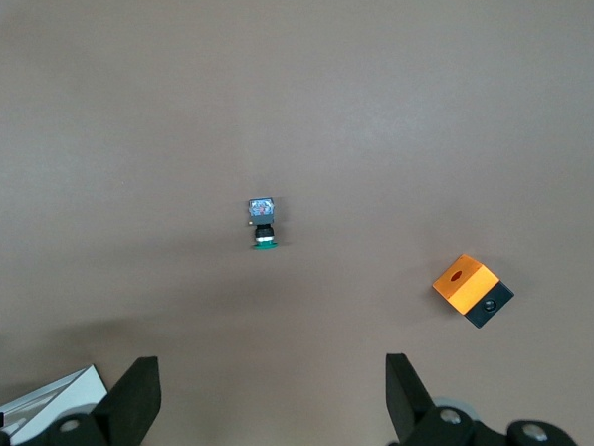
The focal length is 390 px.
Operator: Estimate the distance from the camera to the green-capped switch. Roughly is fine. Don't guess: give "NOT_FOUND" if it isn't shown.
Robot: 592 mm
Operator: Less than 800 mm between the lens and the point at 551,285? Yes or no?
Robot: Yes
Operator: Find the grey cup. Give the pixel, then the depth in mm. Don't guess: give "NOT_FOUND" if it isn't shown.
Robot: NOT_FOUND
